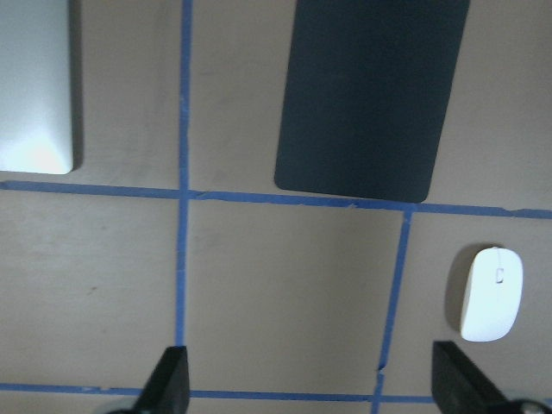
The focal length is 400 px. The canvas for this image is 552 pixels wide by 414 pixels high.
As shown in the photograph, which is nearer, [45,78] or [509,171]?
[45,78]

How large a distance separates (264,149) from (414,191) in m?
0.163

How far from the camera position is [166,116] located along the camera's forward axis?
0.394m

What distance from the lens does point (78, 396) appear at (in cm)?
47.0

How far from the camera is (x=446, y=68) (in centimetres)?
39.1

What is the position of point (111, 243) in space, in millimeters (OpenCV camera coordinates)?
(-176, 39, 425)

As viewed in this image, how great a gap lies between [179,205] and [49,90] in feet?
0.534

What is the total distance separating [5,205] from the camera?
41.2 cm

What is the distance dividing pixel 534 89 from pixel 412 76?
4.96 inches

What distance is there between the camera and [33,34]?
36.6 cm

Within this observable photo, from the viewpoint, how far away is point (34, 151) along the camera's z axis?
1.285ft

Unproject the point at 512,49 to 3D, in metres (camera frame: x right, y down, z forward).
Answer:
(0.229, -0.154, 0.390)

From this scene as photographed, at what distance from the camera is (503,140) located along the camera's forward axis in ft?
1.349

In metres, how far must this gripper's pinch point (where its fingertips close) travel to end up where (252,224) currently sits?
0.271

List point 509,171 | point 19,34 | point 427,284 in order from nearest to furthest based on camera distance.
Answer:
point 19,34, point 509,171, point 427,284

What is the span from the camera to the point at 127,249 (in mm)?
427

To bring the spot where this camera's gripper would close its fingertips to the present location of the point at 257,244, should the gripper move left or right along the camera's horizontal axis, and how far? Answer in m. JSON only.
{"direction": "left", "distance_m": 0.034}

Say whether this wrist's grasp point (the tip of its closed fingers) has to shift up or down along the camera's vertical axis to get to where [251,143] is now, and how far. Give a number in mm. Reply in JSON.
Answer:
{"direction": "up", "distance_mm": 121}

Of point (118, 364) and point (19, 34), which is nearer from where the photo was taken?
point (19, 34)

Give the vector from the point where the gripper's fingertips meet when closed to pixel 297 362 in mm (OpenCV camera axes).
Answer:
(11, 124, 308)

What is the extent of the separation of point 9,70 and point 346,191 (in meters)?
0.344

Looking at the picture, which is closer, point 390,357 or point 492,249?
point 492,249

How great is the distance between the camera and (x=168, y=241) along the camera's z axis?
42.7 centimetres

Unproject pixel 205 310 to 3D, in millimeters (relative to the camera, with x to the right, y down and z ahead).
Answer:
(-81, 116, 448)

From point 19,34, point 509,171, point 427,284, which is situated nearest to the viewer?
point 19,34

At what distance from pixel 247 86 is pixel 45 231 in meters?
0.260

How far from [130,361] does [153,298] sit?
0.280ft
